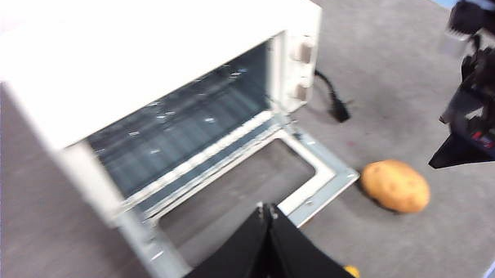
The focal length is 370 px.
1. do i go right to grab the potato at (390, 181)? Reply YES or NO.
YES
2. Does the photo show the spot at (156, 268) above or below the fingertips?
below
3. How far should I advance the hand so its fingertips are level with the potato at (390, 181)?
34.7 cm
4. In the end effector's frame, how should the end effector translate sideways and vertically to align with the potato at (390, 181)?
16.6 cm right; 15.7 cm down
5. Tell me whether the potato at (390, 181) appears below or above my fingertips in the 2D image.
above
